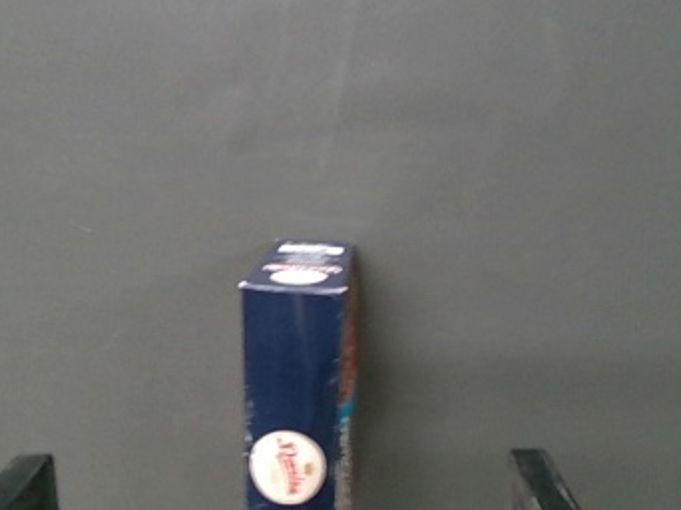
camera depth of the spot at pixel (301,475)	11.6 inches
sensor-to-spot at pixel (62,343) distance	17.1 inches
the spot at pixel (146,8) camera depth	15.8 inches
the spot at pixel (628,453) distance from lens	17.1 inches
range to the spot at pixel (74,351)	17.1 inches
